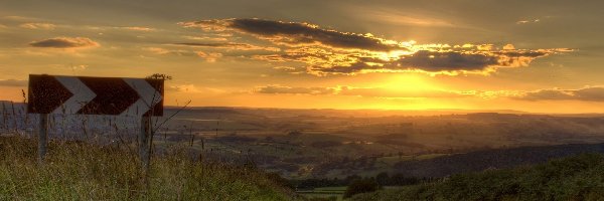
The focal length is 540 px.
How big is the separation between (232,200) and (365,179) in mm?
37549

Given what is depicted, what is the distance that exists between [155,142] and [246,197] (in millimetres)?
2156

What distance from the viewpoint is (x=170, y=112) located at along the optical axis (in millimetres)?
9531

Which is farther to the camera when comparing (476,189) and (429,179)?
(429,179)

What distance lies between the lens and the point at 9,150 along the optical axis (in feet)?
39.2

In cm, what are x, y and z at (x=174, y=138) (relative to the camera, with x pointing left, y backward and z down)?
(235, -994, 70)

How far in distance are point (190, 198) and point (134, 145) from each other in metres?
2.78

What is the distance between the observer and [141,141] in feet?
31.3

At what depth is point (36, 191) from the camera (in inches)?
316

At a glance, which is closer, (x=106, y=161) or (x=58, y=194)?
(x=58, y=194)

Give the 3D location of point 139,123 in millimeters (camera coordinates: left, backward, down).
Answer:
(3012, -9961, 420)

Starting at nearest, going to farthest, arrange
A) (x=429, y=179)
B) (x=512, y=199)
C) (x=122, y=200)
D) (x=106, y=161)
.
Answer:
(x=122, y=200) → (x=106, y=161) → (x=512, y=199) → (x=429, y=179)

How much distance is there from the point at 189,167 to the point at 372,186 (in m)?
33.3

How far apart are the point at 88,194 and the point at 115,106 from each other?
3.39m

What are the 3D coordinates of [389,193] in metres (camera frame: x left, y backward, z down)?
(-4.08, -25.17, 4.36)

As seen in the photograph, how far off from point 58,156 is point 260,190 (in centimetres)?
516

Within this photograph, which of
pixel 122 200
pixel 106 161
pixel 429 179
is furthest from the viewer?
pixel 429 179

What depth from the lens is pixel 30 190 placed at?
8125 millimetres

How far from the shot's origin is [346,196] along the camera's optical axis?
36.6 metres

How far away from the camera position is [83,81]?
10062 millimetres

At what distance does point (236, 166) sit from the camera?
13758mm

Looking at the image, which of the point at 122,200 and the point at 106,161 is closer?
the point at 122,200

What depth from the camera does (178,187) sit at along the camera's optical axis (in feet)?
23.6
